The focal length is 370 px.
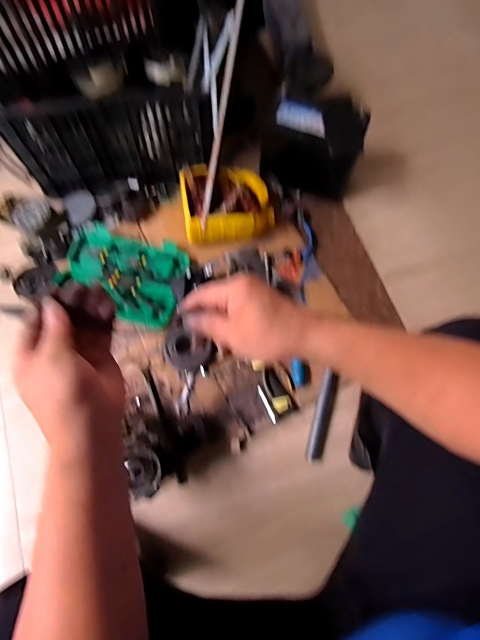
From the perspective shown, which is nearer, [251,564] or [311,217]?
[251,564]

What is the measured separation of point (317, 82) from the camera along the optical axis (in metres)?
1.003

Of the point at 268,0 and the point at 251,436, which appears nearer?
the point at 251,436

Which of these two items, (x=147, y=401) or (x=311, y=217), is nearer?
(x=147, y=401)

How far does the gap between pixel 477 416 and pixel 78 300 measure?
354 millimetres

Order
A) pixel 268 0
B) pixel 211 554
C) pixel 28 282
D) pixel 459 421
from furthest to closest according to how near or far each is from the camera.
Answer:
1. pixel 268 0
2. pixel 28 282
3. pixel 211 554
4. pixel 459 421

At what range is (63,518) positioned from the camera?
26.7 centimetres

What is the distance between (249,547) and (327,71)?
3.930ft

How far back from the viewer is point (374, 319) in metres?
0.920

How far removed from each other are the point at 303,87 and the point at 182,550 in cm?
115.3

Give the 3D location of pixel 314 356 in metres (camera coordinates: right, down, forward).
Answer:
(0.065, 0.032, 0.323)

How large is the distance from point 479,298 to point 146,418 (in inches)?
73.22

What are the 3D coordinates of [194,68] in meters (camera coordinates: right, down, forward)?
(-0.107, -0.593, 0.874)

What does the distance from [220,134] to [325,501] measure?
0.786 m

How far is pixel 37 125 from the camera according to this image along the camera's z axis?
816mm

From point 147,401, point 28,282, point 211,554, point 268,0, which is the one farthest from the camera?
point 268,0

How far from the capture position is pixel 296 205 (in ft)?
3.334

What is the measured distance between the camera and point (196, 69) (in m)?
0.867

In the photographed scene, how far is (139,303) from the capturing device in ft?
2.901

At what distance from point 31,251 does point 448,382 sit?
995 mm

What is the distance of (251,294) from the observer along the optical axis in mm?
322

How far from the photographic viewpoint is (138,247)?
969 mm

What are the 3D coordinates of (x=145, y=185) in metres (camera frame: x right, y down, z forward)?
(-0.257, -0.367, 1.008)
